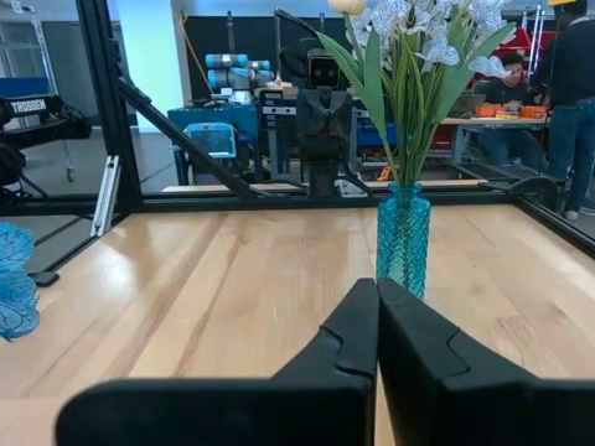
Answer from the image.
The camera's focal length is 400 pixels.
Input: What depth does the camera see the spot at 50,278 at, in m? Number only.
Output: 0.530
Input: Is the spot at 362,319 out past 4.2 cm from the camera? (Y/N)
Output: Y
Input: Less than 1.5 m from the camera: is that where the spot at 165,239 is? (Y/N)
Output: Y
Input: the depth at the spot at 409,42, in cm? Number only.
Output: 32.4
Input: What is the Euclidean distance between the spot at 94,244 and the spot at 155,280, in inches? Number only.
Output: 7.3
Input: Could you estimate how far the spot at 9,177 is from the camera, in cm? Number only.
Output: 79.0
